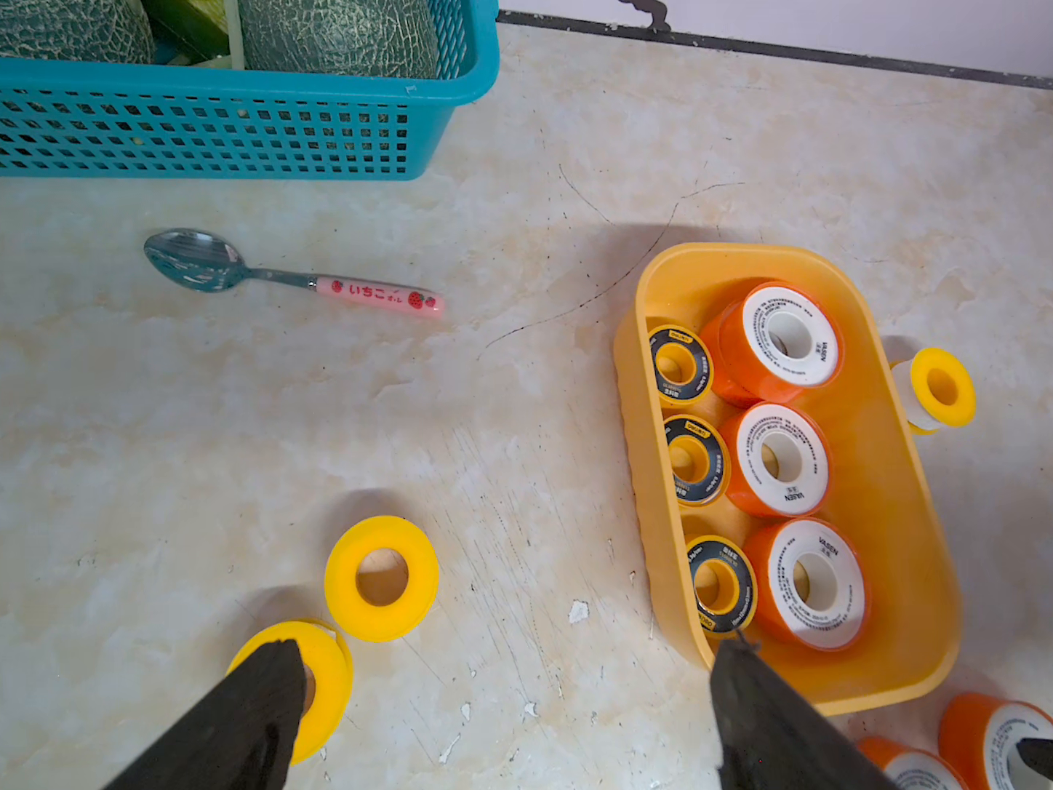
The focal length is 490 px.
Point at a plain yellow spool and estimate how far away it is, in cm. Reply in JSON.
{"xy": [376, 623], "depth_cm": 24.0}
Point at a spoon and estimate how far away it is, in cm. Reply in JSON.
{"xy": [187, 254], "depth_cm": 28.5}
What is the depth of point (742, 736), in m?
0.084
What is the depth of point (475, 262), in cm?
33.8
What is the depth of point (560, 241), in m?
0.357
